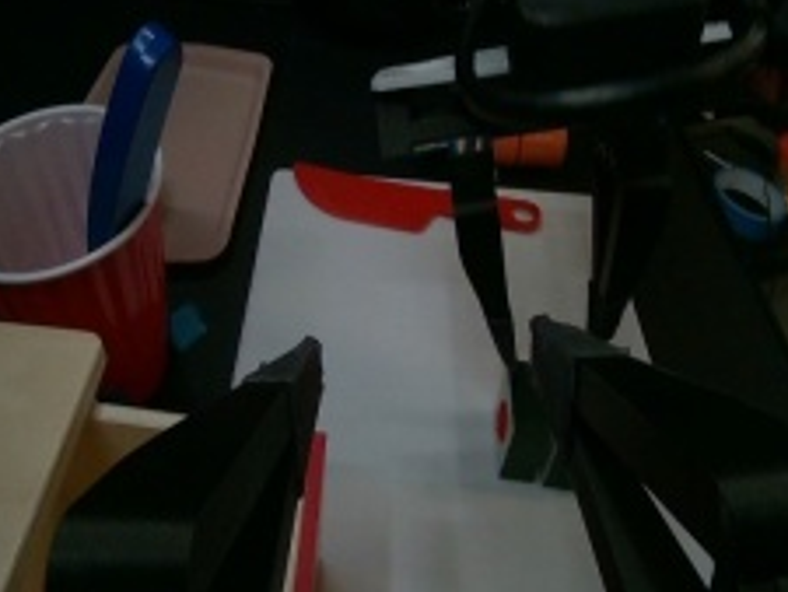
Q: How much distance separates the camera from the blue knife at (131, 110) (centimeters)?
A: 20.2 cm
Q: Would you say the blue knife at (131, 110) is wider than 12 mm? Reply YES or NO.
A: YES
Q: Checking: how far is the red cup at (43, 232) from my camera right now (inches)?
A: 11.4 in
